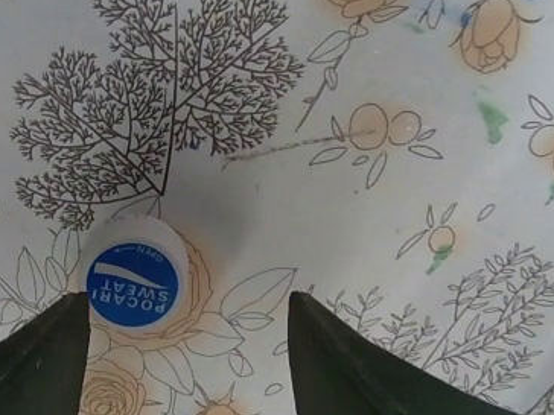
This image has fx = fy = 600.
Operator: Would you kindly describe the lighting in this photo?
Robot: The lighting is rather dim and uneven, with soft shadows on the surface.
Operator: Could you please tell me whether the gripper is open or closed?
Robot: The gripper is open, with a clear gap between its two dark fingers.
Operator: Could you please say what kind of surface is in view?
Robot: A pale surface printed with plants and flowers
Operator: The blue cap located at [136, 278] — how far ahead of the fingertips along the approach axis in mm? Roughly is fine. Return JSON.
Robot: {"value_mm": 10}
